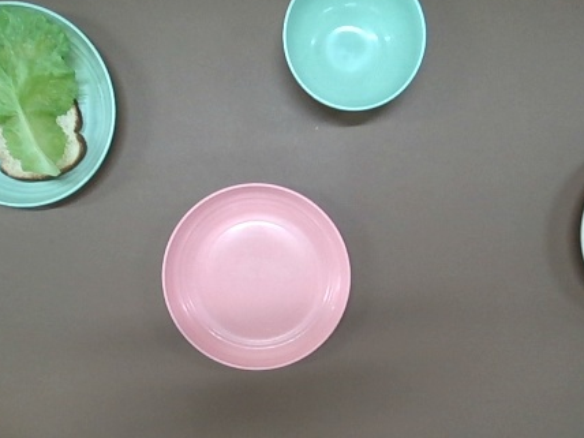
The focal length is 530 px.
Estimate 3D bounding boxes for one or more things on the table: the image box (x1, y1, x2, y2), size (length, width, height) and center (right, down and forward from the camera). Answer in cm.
pink plate: [162, 184, 351, 370]; [19.4, 19.1, 2.2]; [-3.7, 6.2, 56.6] cm

